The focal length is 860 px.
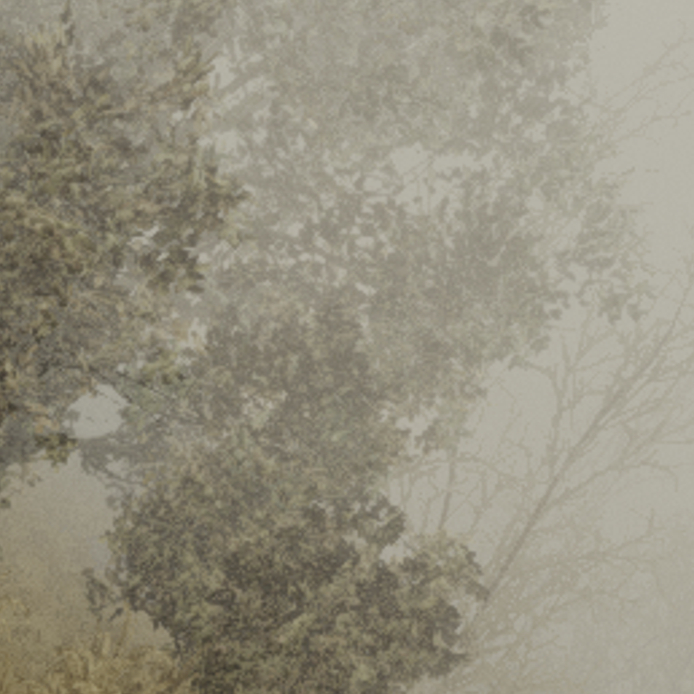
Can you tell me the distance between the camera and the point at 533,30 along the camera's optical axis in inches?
593

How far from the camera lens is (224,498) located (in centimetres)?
1173

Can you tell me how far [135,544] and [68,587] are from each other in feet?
14.4

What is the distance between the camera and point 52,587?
1523cm

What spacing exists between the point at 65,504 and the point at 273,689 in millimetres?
18660

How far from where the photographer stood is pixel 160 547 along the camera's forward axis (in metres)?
11.9

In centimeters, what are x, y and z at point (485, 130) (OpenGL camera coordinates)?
(199, 337, -1455)

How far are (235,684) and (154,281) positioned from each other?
508 centimetres

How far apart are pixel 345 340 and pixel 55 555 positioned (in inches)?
350

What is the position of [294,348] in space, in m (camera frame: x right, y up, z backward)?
(-0.78, -0.04, -11.65)

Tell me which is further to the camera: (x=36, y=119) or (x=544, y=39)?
(x=544, y=39)

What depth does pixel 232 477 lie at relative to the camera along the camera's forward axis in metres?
12.0

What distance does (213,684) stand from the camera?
410 inches

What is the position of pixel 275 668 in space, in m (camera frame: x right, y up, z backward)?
(-0.89, -3.78, -10.06)

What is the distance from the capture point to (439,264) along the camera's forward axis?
14806 millimetres

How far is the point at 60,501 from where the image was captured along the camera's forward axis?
27294 mm

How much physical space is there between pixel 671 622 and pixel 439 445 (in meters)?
20.3

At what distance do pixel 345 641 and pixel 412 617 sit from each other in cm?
116

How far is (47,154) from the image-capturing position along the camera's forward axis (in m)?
6.36
